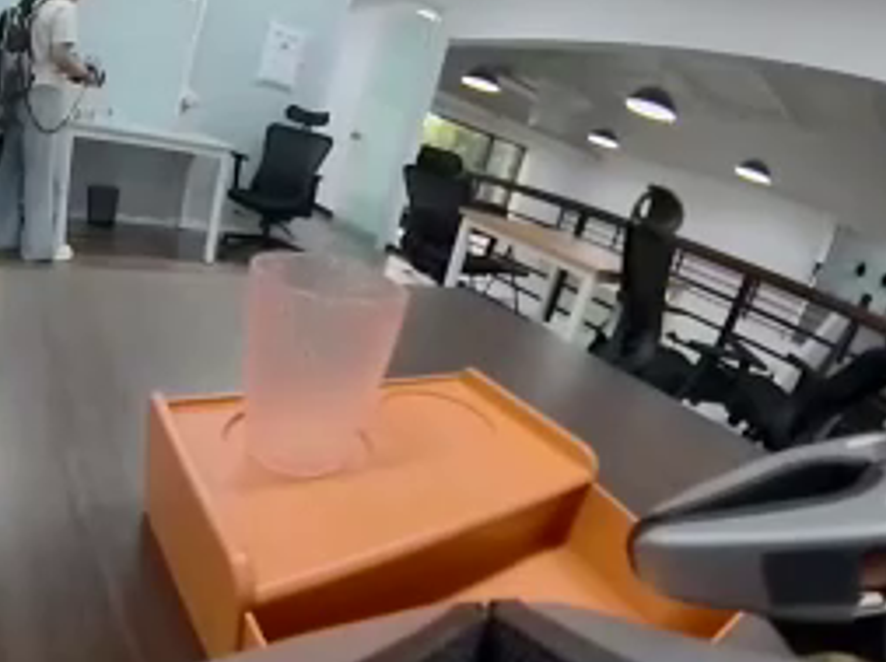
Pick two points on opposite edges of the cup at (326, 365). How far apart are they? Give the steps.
Actual size ≈ 6.2 cm
Opposite edges: (245, 361), (381, 368)
Size in pixels = √((381 − 245)² + (368 − 361)²) = 136 px
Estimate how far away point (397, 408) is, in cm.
34.4
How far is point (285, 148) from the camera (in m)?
3.282
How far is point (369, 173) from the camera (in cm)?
452.0
